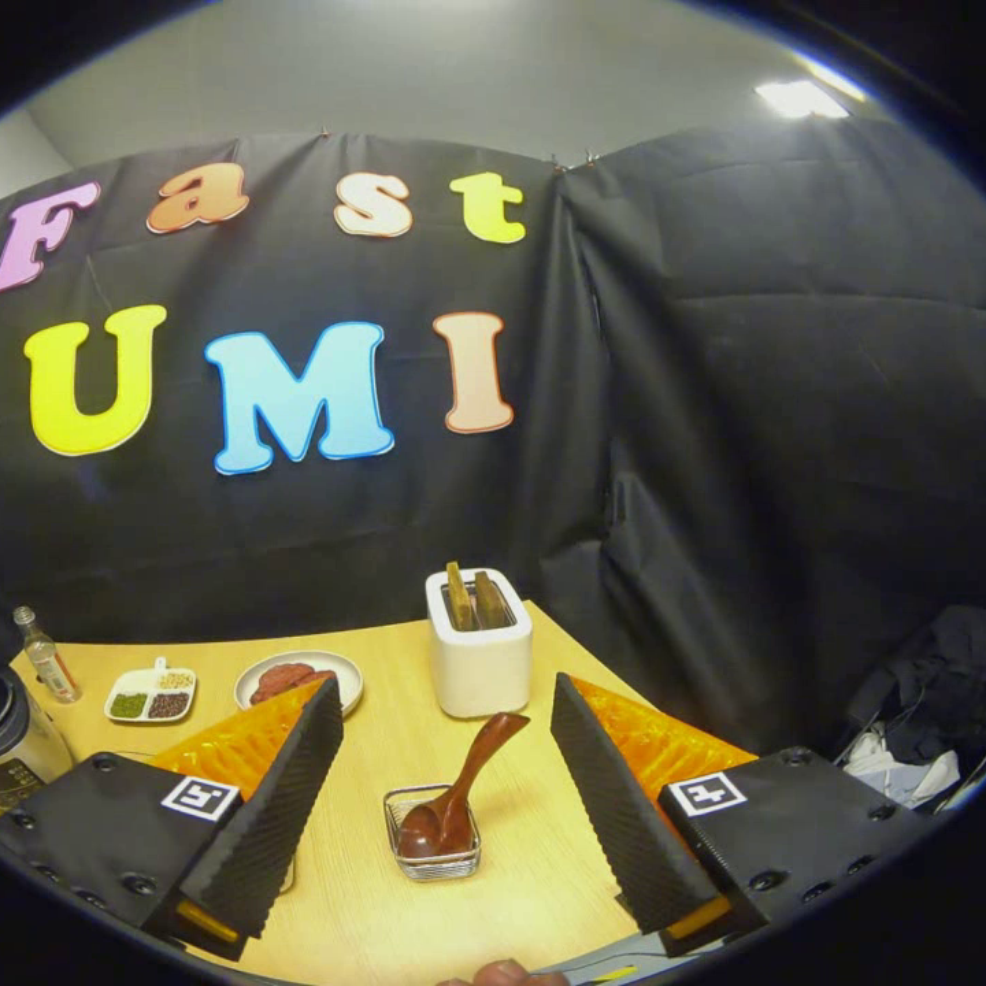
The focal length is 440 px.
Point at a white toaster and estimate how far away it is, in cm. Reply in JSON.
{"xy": [477, 658], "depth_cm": 51.0}
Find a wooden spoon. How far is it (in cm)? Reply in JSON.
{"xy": [455, 794], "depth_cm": 30.1}
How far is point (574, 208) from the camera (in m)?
0.957
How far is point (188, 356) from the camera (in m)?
0.722
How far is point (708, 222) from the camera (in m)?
0.637
